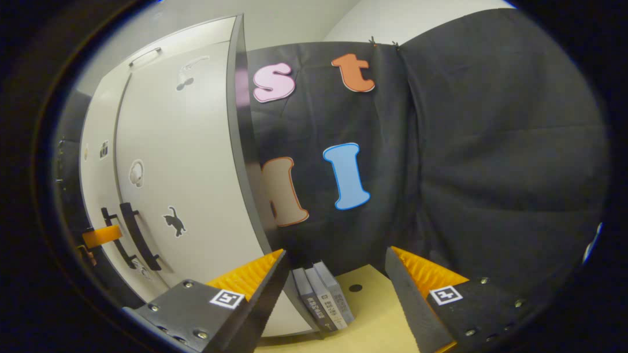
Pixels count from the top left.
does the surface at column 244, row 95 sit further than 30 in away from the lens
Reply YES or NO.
NO.
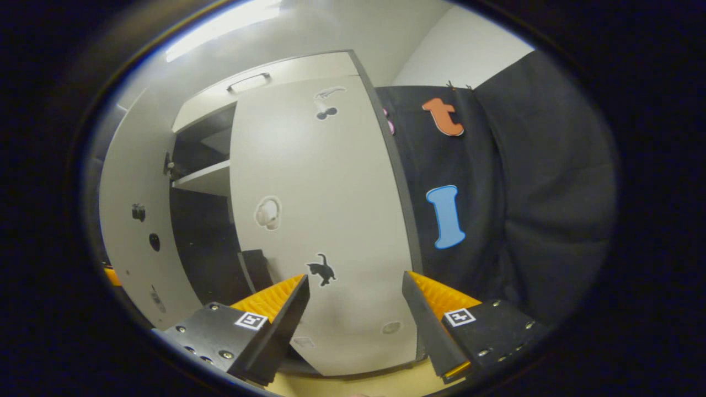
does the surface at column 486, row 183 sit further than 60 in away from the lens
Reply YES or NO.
NO.
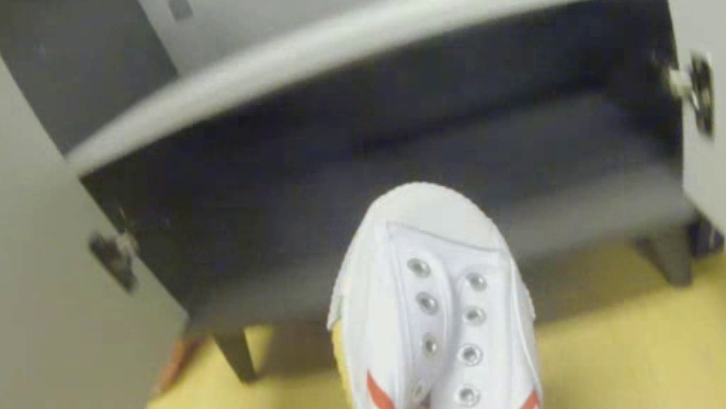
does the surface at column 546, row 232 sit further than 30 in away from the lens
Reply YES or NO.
NO.
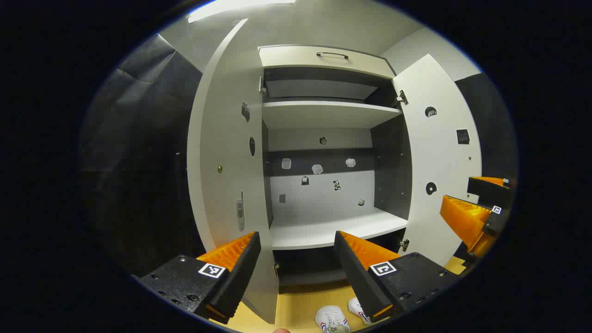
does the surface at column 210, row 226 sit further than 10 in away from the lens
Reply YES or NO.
NO.
